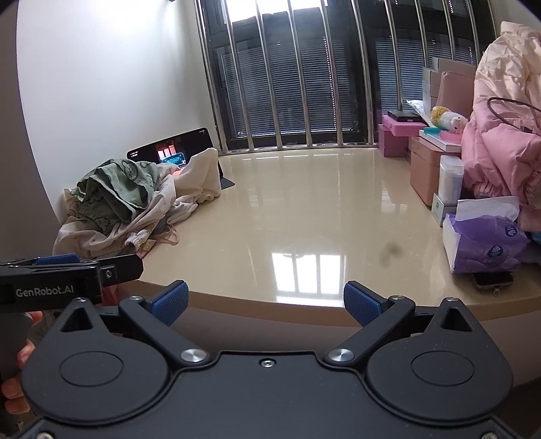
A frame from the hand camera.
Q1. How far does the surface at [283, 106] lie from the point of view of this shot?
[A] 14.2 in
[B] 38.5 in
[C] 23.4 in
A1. B

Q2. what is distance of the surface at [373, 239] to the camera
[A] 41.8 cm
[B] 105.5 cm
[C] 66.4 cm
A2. A

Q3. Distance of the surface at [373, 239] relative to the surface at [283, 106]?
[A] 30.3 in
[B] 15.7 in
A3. A

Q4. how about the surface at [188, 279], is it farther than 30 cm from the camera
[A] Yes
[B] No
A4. A

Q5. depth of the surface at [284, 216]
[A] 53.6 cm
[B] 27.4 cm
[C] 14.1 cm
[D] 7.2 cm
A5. A

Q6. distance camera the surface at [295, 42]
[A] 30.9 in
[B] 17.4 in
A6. A

